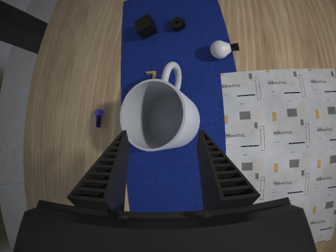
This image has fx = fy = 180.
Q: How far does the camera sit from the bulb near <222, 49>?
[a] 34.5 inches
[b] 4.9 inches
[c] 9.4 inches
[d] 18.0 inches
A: c
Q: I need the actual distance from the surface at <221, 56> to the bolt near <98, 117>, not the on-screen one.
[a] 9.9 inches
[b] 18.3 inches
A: a
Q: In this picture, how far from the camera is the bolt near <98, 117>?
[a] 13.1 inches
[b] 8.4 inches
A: a
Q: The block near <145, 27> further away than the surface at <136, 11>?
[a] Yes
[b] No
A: b
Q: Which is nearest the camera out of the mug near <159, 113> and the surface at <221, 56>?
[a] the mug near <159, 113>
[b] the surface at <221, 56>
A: b
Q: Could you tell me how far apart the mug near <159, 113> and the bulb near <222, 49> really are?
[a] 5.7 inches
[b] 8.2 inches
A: a
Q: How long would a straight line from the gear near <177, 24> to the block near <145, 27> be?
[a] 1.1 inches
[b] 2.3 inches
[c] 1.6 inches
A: b
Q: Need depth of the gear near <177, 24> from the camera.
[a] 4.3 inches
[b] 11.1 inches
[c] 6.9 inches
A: b
